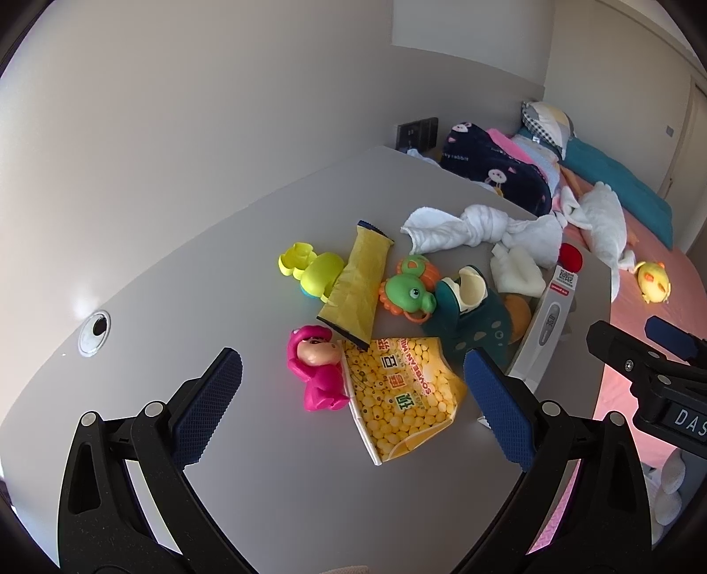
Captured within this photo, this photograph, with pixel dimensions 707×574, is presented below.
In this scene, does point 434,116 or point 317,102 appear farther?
point 434,116

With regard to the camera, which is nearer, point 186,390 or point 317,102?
point 186,390

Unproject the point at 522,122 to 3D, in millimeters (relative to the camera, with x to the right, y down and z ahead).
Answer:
(1145, -1080, 1361)

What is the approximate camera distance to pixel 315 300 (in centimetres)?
25.4

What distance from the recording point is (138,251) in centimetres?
25.2

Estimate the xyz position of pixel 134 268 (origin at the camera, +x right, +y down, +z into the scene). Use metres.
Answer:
(-0.273, -0.015, 0.257)

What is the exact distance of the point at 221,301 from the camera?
24.8cm

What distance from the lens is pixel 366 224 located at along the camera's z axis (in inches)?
11.81

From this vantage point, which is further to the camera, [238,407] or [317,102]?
[317,102]

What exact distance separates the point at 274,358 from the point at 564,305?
252mm

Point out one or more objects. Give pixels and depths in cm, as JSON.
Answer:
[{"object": "pink doll", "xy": [316, 373], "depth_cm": 17.6}, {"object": "table", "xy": [186, 283], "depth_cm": 26.1}, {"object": "yellow snack bag", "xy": [400, 393], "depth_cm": 17.6}]

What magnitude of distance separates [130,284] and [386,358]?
31.4 cm

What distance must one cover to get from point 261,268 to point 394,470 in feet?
0.75

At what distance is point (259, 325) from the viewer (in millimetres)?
233

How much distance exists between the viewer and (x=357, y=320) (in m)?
0.21

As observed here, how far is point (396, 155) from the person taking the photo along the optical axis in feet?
1.56

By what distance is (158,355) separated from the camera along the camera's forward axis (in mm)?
202
